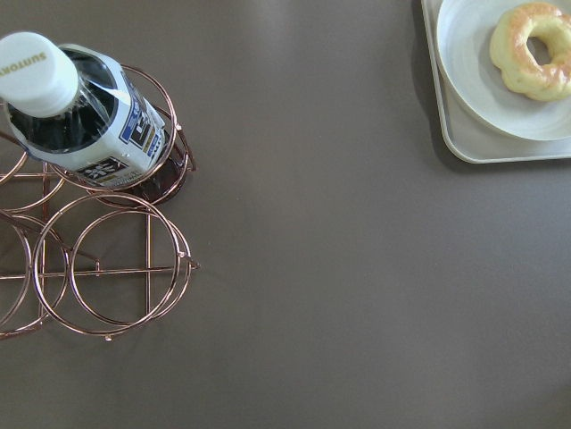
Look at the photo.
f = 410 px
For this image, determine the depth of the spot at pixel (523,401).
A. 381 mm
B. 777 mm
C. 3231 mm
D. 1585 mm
A.
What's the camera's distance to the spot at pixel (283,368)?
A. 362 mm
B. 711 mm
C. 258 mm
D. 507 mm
A.
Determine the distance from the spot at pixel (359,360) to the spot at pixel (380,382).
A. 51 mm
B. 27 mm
B.
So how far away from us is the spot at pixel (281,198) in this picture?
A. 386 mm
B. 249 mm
A.
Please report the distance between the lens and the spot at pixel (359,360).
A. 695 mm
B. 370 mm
B.
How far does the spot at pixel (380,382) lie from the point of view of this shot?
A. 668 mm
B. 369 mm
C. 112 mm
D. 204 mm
B.
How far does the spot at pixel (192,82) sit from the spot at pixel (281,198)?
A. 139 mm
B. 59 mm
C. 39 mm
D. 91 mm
A.
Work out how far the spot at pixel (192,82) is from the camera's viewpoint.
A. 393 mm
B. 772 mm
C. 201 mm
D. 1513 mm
A.
